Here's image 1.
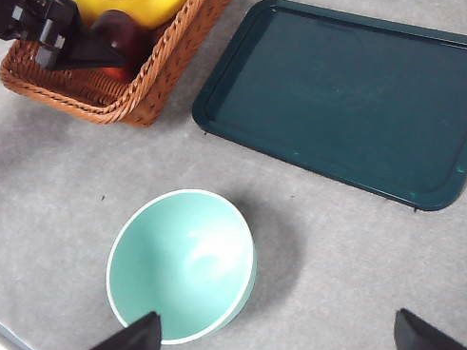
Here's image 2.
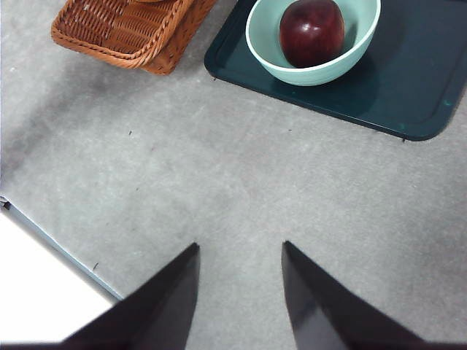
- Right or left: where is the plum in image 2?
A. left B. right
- B
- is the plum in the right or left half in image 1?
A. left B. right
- A
